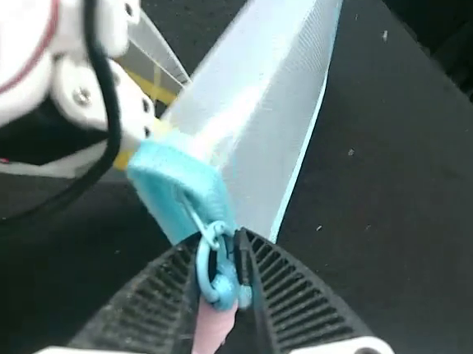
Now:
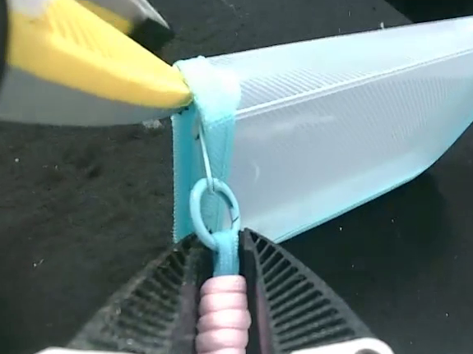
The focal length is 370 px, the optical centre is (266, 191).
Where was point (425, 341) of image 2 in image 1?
out of view
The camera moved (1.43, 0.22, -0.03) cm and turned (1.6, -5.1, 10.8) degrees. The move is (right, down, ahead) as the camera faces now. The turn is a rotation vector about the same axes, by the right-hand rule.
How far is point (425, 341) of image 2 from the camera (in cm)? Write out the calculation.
Match in image 1: out of view, so can't triangulate
Depth by eye ≈ 21.1 cm
